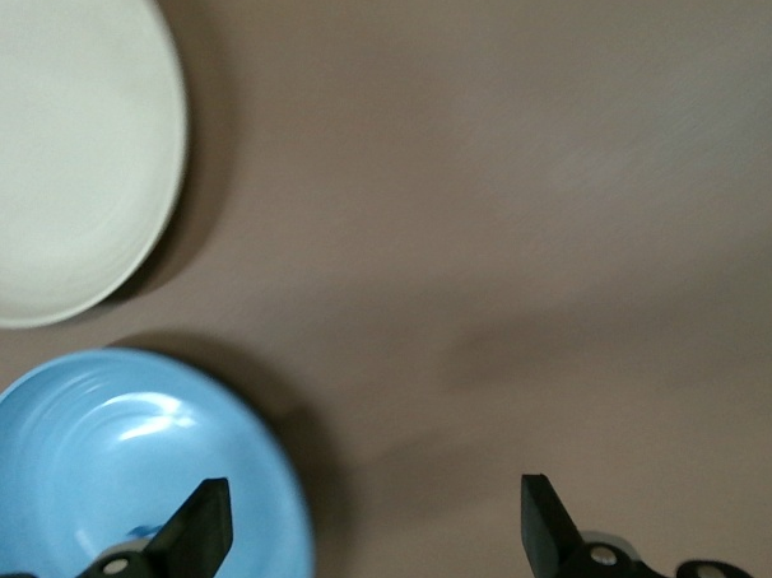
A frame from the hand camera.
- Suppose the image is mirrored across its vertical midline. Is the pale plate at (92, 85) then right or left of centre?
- Right.
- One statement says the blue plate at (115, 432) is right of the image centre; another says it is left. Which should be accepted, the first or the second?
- The second.
